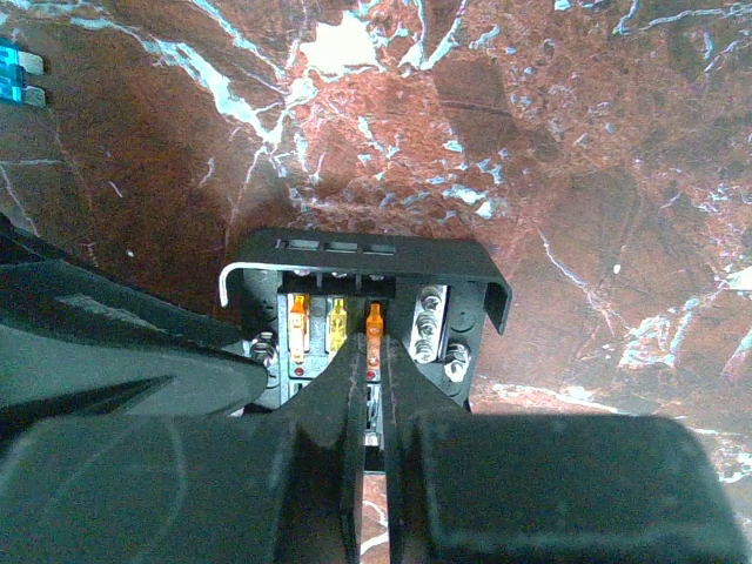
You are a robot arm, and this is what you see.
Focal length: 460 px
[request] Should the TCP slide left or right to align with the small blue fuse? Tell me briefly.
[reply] Should be left.
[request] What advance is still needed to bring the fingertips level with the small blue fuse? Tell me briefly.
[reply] 0.051 m from the fingertips.
